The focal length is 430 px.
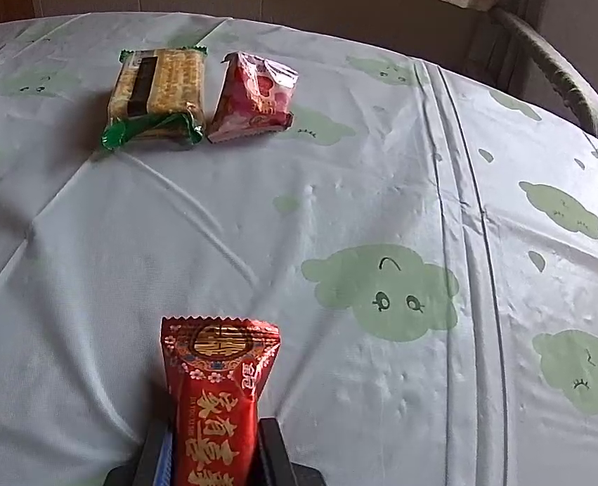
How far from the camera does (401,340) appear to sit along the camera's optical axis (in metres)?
0.150

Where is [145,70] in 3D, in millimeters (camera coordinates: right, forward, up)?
(-83, 227, 104)

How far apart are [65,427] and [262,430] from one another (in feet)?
0.193

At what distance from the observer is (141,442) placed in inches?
4.19

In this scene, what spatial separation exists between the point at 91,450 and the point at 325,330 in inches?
3.37

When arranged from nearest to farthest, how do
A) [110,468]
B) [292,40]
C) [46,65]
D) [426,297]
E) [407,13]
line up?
[110,468] → [426,297] → [46,65] → [292,40] → [407,13]

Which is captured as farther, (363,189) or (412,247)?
(363,189)

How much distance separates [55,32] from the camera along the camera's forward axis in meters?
0.340

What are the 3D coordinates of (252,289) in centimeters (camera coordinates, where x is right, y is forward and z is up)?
(-1.7, 15.4, -1.7)

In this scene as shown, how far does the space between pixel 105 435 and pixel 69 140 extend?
0.166 metres

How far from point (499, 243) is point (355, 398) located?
4.76 inches

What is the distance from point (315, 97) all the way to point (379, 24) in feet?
3.394

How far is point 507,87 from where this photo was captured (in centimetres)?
95.2

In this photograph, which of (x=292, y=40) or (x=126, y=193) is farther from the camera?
(x=292, y=40)

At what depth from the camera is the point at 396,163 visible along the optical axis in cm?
23.0

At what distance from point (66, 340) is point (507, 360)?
16.3 cm

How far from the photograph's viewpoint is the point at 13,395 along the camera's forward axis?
107 millimetres

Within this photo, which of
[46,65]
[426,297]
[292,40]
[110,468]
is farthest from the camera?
[292,40]

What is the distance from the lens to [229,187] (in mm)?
191

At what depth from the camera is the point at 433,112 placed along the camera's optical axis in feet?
0.941

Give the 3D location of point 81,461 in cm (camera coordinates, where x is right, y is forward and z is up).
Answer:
(-6.0, 9.8, -6.0)

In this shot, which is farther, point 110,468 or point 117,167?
point 117,167

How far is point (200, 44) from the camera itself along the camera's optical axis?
312mm
